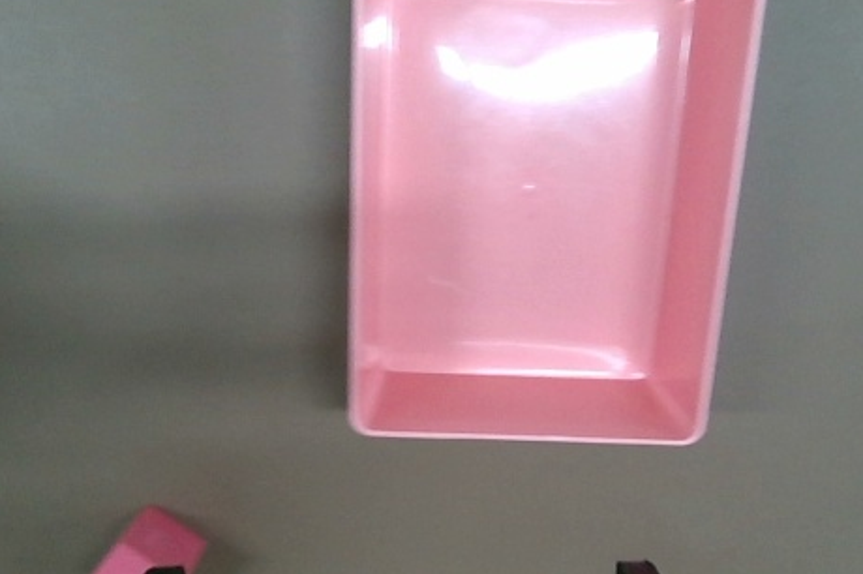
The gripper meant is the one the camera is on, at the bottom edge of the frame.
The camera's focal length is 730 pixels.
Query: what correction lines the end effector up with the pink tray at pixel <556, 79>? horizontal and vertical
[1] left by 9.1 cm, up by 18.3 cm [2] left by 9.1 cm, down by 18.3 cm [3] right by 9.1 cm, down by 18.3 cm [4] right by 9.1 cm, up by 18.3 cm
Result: 4
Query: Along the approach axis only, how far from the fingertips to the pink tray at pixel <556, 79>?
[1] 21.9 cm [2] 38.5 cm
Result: 2
